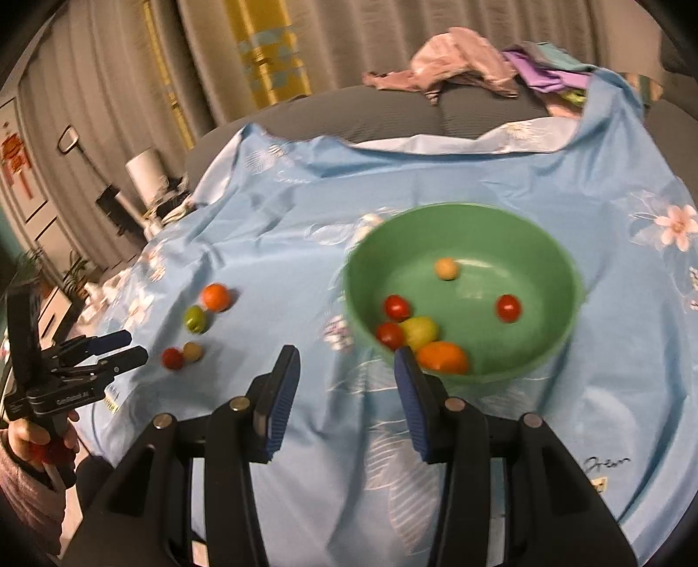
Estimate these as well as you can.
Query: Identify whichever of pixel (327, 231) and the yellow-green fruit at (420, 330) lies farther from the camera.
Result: pixel (327, 231)
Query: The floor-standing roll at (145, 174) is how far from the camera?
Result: 94.1 cm
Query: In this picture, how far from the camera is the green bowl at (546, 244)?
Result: 20.4 cm
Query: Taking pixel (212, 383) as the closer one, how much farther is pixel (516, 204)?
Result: 10.7 cm
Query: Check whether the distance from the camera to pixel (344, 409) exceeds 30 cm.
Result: nope
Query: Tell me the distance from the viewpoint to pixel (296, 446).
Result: 16.7 cm
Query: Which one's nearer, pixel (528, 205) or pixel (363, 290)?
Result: pixel (363, 290)
